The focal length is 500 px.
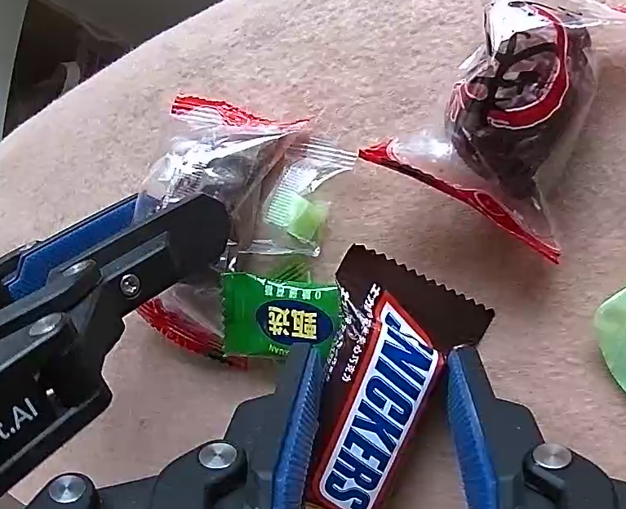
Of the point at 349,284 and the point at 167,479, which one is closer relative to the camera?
the point at 167,479

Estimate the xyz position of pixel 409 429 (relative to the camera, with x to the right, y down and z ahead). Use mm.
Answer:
(23, 44, 119)

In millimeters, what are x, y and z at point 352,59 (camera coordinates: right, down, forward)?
(12, -64, 155)

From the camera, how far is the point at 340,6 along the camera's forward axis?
160 mm

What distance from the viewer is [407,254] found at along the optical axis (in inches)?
5.51

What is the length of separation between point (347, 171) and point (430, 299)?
48 mm

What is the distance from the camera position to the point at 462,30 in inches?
5.47

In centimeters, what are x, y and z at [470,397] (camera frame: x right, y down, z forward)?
(3.2, 3.0, 9.9)

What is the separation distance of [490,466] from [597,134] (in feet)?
0.305

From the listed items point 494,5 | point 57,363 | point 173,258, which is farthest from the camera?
point 173,258

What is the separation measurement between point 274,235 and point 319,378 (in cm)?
4.7

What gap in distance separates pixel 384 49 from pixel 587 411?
0.406 ft

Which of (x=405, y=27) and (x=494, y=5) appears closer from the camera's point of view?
(x=494, y=5)

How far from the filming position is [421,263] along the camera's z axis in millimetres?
138

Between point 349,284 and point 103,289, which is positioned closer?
point 103,289

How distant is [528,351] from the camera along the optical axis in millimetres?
121

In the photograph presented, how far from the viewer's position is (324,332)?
0.141 m

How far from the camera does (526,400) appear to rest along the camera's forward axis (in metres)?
0.120

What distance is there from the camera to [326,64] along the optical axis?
0.160m

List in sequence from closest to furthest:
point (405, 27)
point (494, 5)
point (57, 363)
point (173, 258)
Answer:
point (57, 363) < point (494, 5) < point (173, 258) < point (405, 27)

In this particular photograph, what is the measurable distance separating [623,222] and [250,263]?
10.5 centimetres

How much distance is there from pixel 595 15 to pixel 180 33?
16.4 centimetres

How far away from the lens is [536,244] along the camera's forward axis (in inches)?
4.40
